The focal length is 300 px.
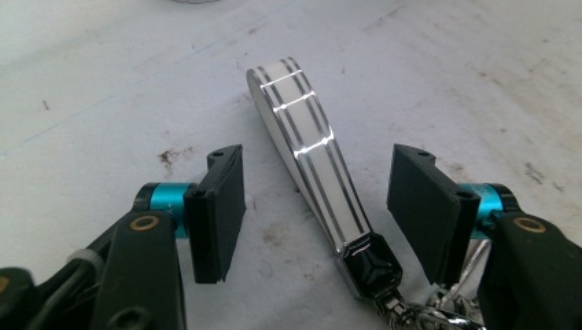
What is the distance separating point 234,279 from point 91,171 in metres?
0.068

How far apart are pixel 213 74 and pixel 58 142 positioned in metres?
0.067

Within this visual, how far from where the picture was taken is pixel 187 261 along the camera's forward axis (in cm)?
8.8

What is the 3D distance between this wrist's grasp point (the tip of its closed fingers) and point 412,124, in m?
0.051

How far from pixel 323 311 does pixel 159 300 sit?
0.062 meters

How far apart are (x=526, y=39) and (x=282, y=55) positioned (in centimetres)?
12.8

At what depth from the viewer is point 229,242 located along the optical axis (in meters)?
0.079

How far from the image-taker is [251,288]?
9.7 centimetres

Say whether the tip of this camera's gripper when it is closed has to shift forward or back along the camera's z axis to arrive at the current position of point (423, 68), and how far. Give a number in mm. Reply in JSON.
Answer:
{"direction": "forward", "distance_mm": 28}

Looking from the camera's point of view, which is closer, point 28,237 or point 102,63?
point 28,237

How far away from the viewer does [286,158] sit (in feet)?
0.364

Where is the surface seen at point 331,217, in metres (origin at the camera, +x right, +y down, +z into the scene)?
(0.014, 0.018, 0.100)

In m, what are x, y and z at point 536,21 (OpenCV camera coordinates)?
(0.133, -0.078, 0.160)

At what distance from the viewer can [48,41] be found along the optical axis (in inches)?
5.39

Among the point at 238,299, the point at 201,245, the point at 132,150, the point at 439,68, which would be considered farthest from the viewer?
the point at 439,68

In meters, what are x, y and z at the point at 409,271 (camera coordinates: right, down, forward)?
(0.040, 0.036, 0.101)

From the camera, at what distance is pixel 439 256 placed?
0.237 ft

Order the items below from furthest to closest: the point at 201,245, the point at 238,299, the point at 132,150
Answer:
1. the point at 132,150
2. the point at 238,299
3. the point at 201,245

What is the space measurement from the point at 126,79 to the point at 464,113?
15.0cm

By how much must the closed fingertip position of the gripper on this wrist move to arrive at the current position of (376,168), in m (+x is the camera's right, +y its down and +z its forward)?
(0.024, -0.006, 0.004)

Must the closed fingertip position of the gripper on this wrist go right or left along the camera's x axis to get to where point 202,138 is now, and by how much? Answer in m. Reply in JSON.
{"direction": "left", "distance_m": 0.045}

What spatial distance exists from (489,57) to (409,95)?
52 millimetres

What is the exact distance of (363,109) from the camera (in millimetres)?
129

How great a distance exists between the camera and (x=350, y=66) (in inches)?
5.49

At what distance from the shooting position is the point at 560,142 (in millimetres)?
127

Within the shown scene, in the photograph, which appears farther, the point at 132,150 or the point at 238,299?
the point at 132,150

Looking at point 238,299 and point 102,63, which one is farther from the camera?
point 102,63
